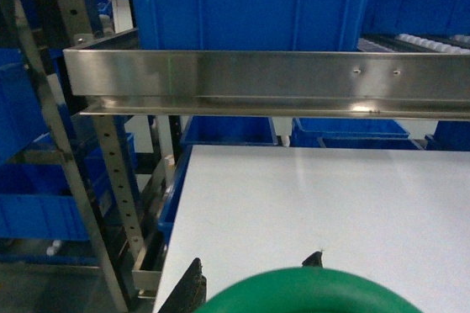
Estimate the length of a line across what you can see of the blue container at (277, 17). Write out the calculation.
Actual size ≈ 32.3 cm
Opposite edges: (136, 17), (362, 17)
Apparent size = 362 − 136 = 226 px
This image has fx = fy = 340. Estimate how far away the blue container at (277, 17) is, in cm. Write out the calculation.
Distance = focal length × actual size ÷ apparent size = 340 × 32.3 ÷ 226 = 48.6 cm
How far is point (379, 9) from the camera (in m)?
0.888
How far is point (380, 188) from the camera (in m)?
0.526
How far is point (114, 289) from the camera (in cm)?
104.9
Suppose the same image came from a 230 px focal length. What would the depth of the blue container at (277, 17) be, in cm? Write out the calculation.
Distance = focal length × actual size ÷ apparent size = 230 × 32.3 ÷ 226 = 32.9 cm
